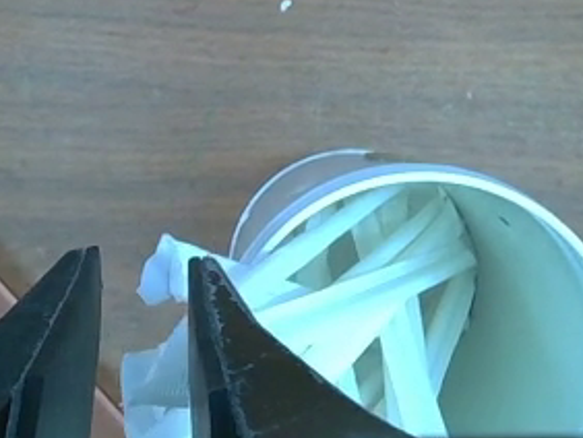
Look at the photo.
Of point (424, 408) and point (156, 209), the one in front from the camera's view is point (424, 408).
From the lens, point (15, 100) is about 34.7 cm away.
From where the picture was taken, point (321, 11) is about 34.9 cm away.
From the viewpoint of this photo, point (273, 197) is 33.9 cm away.
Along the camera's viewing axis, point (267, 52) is 35.0 cm out.
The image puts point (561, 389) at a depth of 24.6 cm.
